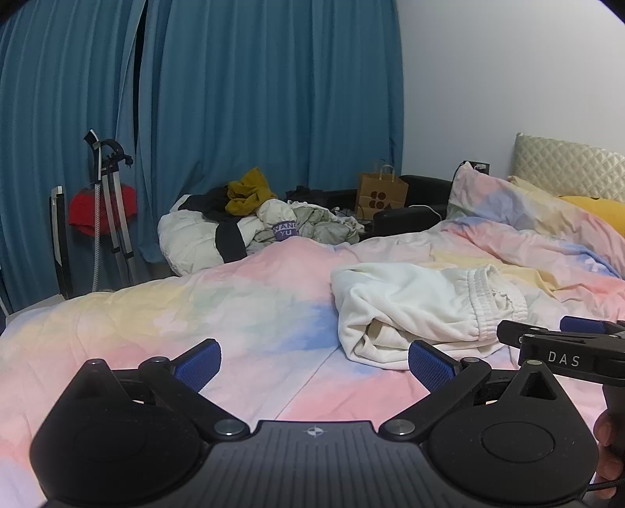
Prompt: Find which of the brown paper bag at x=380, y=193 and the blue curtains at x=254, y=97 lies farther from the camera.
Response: The brown paper bag.

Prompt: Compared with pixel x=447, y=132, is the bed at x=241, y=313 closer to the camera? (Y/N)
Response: Y.

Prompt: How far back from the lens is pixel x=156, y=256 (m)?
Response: About 1.447 meters.

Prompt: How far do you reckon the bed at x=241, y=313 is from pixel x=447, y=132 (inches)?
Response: About 74.5 inches.

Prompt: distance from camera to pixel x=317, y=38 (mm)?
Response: About 1507 millimeters.

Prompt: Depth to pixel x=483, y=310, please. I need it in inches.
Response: About 17.5 inches.

